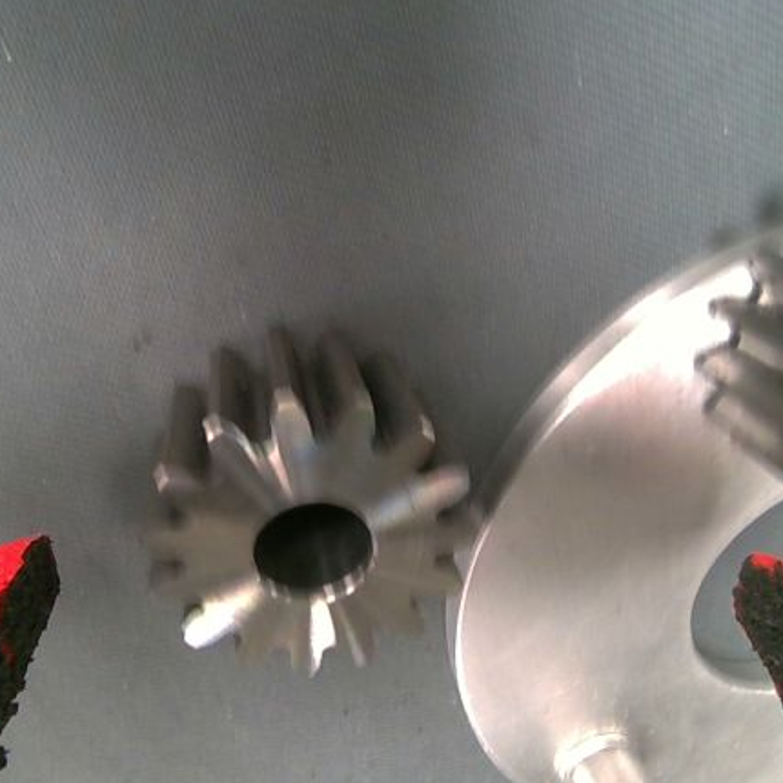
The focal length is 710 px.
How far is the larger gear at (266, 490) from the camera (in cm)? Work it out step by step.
Physical span ≈ 4.0 cm
Opposite edges: (158, 465), (463, 537)
Span in pixels = √((463 - 158)² + (537 - 465)²) = 313 px
Depth = focal length × physical span / span in pixels = 710 × 4.0 / 313 = 9.1 cm
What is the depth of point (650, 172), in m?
0.102
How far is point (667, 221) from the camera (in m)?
0.106
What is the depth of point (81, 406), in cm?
10.5
